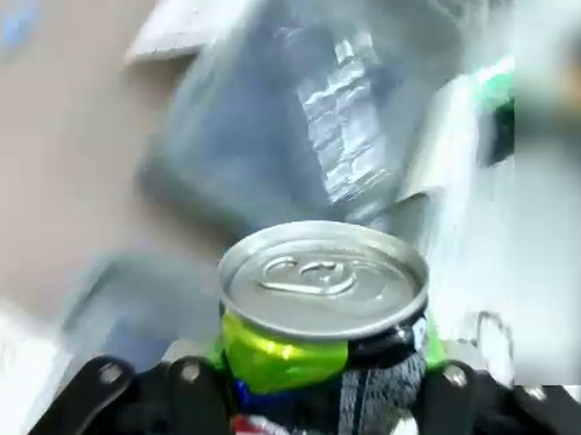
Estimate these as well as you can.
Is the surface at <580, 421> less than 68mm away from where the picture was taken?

No

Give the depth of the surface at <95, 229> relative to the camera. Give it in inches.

Approx. 15.3in

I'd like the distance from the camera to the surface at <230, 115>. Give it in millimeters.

Approx. 452mm

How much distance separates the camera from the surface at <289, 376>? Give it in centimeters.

Approx. 11.1cm

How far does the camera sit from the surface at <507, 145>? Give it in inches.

Approx. 28.9in

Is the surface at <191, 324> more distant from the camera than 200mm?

Yes

